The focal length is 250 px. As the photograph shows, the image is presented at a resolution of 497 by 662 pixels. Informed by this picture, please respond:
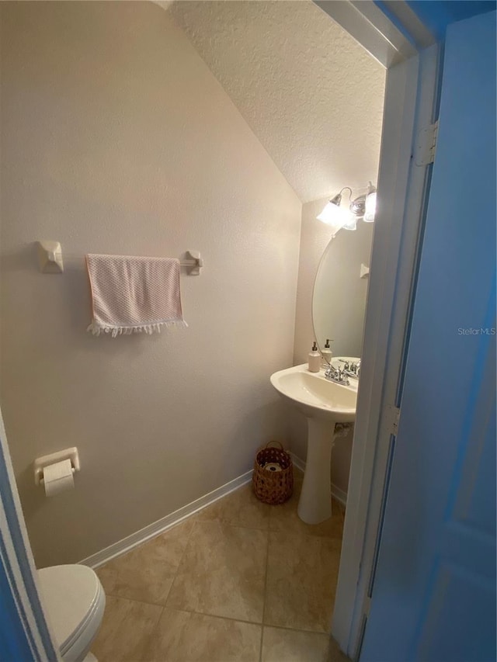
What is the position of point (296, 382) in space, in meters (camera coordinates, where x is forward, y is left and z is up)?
(1.60, -0.31, -0.33)

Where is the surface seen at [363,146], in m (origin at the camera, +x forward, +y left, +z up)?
(1.17, -0.54, 0.87)

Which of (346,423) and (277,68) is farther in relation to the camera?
(346,423)

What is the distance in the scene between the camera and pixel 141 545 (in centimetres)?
138

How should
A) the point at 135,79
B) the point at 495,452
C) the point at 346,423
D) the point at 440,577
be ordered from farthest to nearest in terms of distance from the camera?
the point at 346,423 → the point at 135,79 → the point at 440,577 → the point at 495,452

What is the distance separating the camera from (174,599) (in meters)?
1.14

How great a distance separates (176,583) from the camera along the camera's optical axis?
121 cm

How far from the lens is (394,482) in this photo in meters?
0.65

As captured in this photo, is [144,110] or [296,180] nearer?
[144,110]

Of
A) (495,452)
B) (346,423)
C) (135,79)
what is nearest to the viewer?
(495,452)

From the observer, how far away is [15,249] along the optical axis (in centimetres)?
91

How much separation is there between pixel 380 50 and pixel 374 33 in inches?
2.3

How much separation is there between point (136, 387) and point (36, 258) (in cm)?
68

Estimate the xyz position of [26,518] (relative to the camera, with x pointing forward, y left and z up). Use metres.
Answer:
(1.07, 0.95, -0.80)

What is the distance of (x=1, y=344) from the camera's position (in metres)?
0.93

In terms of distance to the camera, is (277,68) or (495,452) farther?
(277,68)

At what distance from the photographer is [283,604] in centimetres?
113

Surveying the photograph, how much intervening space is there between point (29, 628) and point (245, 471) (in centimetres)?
147

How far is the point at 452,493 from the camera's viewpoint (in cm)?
55

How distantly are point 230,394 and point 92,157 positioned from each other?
135cm

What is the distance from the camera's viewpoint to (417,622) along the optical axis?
0.62 m

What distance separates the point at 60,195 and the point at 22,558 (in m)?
1.11

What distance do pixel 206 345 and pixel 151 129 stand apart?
41.2 inches
